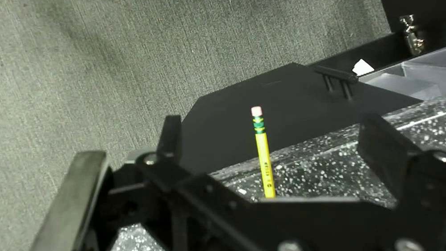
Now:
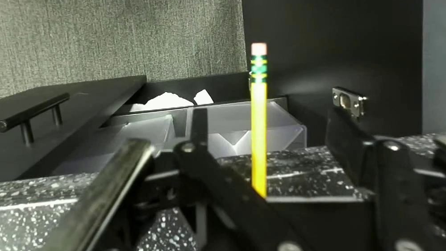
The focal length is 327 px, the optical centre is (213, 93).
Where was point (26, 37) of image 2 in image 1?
[172, 59]
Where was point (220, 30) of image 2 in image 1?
[346, 4]
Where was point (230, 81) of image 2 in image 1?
[378, 47]
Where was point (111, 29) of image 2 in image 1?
[243, 31]
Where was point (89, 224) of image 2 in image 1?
on the gripper
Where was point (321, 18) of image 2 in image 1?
out of view
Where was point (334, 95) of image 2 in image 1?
out of view
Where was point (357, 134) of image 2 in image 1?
on the gripper
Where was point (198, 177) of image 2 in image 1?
on the gripper
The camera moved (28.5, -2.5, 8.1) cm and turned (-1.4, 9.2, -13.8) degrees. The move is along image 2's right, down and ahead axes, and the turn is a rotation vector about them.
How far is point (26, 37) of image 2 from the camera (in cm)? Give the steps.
Same point in image 1: (172, 59)
Lens distortion: small
Without the rotation = (172, 59) rotated by (1.4, -9.2, 13.8) degrees = (128, 34)
Parallax in x = 128 - 26 = 102 px
Pixels from centre = 128 - 213 = -85 px
Depth = (focal length * move right - pixels from centre * move ahead) / parallax = (327 * 28.5 - (-85) * 8.1) / 102 = (9319.5 - (-688.5)) / 102 = 10008 / 102 = 98.1 cm
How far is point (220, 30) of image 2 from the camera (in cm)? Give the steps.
Same point in image 1: (346, 4)
Lens distortion: small
Without the rotation = (346, 4) rotated by (1.4, -9.2, 13.8) degrees = (306, 27)
Parallax in x = 306 - 220 = 86 px
Pixels from centre = 306 - 213 = 93 px
Depth = (focal length * move right - pixels from centre * move ahead) / parallax = (327 * 28.5 - 93 * 8.1) / 86 = (9319.5 - 753.3) / 86 = 8566.2 / 86 = 99.6 cm
